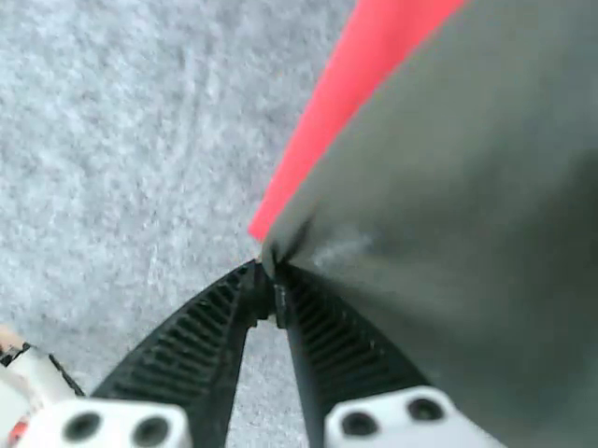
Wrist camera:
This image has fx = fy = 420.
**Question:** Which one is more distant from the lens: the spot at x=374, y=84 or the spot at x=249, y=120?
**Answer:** spot at x=249, y=120

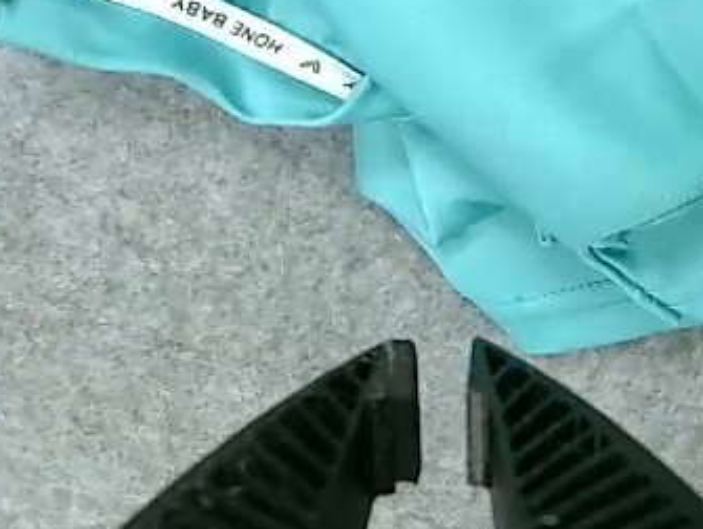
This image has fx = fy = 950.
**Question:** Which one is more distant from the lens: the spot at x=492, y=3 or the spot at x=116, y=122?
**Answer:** spot at x=116, y=122

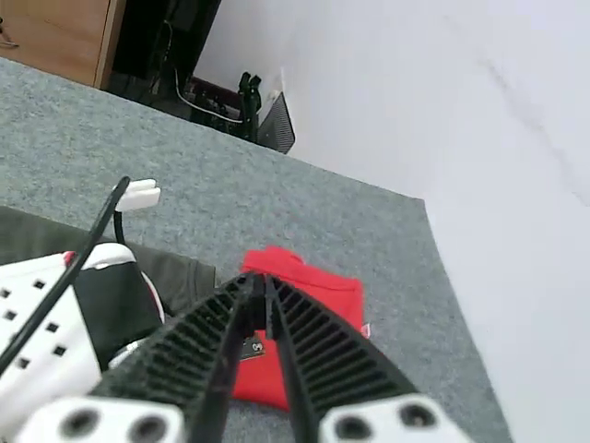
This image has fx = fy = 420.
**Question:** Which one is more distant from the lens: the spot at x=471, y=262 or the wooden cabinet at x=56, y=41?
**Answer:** wooden cabinet at x=56, y=41

